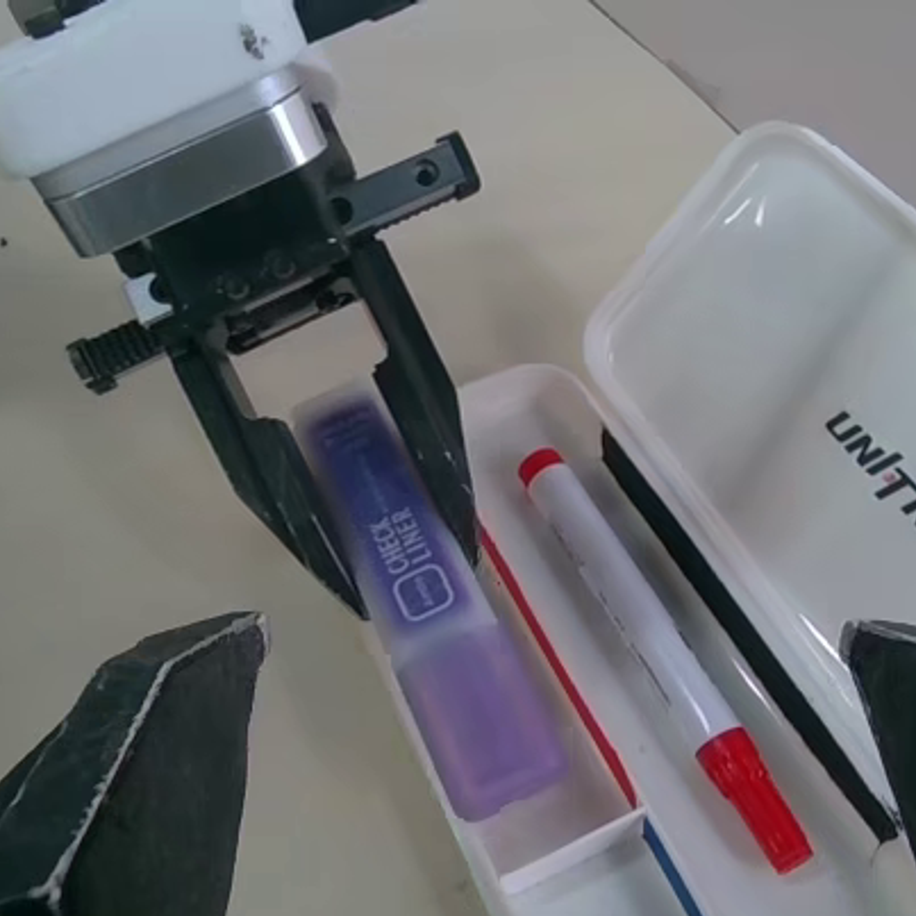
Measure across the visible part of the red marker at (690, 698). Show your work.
Real span ≈ 12.6 cm
Endpoints: (533, 453), (797, 864)
Span in pixels = sqrt((797 - 533)^2 + (864 - 453)^2) = 488 px
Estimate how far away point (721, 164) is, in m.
0.24
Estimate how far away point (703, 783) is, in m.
0.21
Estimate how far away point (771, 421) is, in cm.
23.2
